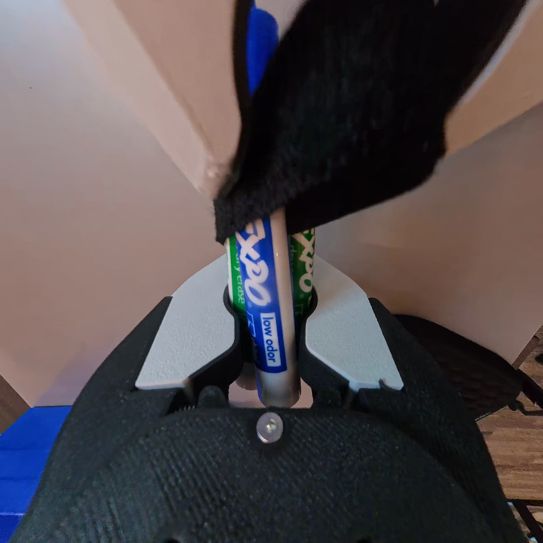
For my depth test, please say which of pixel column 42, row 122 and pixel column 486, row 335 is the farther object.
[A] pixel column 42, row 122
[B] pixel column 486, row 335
B
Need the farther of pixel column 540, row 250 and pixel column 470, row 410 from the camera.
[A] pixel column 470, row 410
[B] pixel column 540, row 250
A
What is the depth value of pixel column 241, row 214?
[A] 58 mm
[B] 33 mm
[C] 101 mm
A
